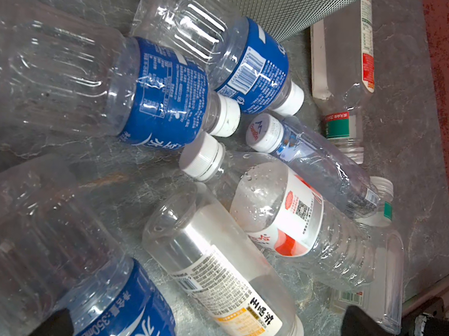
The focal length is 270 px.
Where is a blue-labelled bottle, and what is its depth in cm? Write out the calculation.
Location: (51, 70)
Edges: (78, 135), (117, 30)
Span in pixels = sqrt((117 - 78)^2 + (135 - 30)^2) = 112 px
Real span ≈ 5.8 cm
Depth = focal length * real span / span in pixels = 270 * 5.8 / 112 = 14.0 cm
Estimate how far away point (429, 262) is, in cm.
49.4
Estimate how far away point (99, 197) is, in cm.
19.2
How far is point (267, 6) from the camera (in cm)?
21.9
